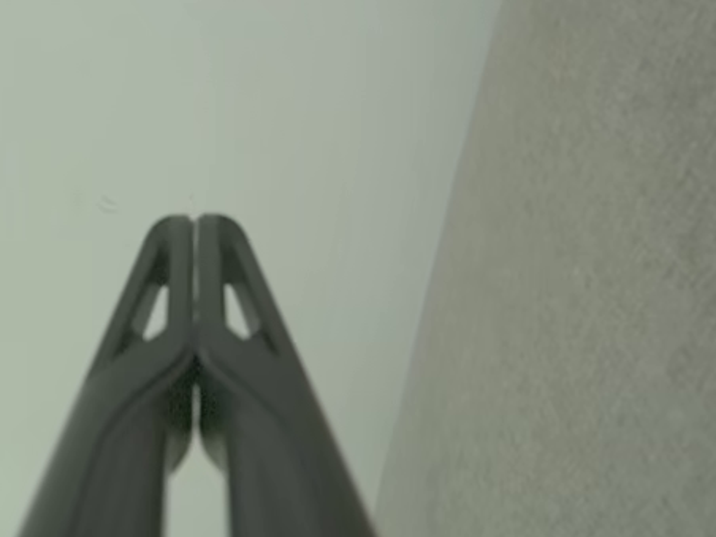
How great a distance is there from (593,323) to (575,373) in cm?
2.3

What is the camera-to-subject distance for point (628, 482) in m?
0.277

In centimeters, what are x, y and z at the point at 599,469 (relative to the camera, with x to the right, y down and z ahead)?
(8.0, 6.8, 29.4)

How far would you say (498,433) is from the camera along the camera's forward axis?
0.391 metres

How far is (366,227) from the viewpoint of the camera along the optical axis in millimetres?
739

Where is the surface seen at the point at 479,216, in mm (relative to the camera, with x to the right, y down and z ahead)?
(61, -29, 429)

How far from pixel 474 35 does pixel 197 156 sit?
0.247 meters

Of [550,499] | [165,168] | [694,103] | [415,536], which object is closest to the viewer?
[694,103]

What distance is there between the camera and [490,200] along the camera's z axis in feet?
1.353

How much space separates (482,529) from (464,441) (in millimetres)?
48

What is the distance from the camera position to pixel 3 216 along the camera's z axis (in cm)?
67.4

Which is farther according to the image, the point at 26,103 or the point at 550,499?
the point at 26,103

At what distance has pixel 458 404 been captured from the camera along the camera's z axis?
17.88 inches

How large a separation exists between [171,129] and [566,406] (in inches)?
17.00

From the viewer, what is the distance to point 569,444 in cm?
31.8

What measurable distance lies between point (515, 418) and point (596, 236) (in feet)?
0.348

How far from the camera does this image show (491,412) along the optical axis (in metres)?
0.400

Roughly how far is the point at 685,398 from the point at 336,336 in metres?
0.605

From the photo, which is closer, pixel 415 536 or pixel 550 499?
pixel 550 499

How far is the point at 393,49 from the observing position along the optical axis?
2.028 ft

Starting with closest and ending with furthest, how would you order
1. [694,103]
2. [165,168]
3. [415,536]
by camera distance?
[694,103], [415,536], [165,168]

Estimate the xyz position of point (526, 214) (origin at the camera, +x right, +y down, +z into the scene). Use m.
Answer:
(0.071, -0.025, 0.361)

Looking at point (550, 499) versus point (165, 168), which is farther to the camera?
point (165, 168)
